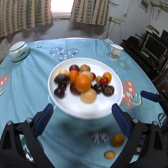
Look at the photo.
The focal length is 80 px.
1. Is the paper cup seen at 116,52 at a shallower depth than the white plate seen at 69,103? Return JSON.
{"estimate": false}
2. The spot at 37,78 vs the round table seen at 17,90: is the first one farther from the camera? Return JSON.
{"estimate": true}
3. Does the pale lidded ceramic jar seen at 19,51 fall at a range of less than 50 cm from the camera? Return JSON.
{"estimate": true}
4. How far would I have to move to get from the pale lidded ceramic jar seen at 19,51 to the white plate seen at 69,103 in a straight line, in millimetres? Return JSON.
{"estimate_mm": 381}
